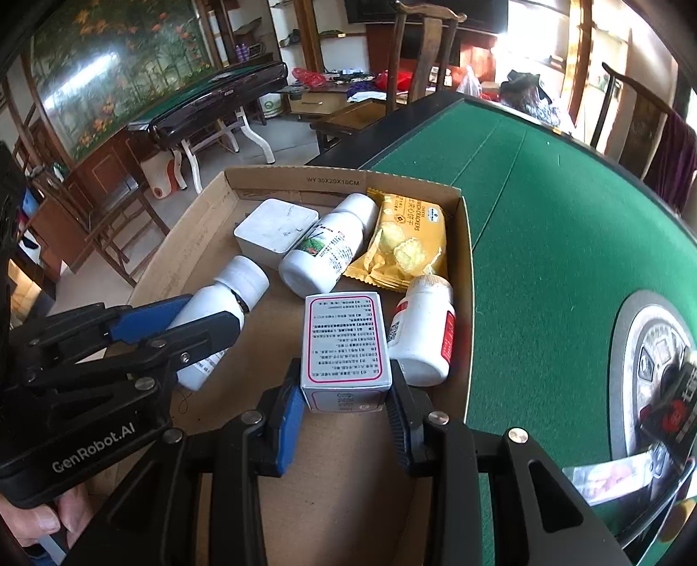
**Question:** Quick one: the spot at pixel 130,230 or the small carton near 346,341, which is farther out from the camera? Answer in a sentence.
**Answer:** I'd go with the spot at pixel 130,230.

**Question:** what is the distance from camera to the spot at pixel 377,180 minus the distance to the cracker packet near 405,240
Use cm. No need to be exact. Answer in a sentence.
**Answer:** The gap is 3 cm.

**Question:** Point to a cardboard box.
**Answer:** 465,262

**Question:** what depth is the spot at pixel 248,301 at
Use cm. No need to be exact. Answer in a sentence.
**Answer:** The depth is 14 cm.

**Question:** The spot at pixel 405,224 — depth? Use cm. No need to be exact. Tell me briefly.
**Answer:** Roughly 17 cm from the viewpoint.

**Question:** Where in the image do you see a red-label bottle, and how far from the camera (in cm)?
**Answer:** 425,337, 12 cm

